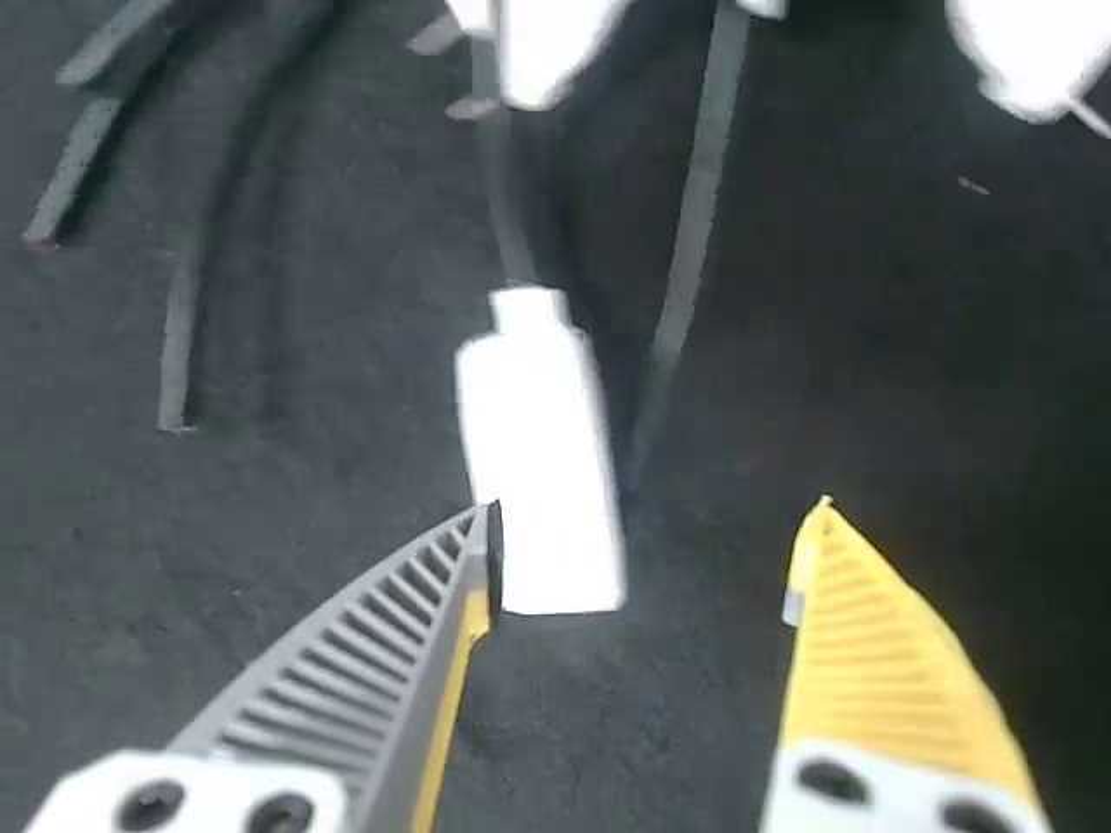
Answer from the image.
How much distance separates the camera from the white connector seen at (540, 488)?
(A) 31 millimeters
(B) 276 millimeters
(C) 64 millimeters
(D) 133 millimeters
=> (D) 133 millimeters
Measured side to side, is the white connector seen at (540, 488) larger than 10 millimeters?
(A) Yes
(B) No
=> (A) Yes
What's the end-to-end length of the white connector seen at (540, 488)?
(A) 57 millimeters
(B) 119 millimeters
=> (A) 57 millimeters
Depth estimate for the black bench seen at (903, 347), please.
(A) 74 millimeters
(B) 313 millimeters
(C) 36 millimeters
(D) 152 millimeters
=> (D) 152 millimeters
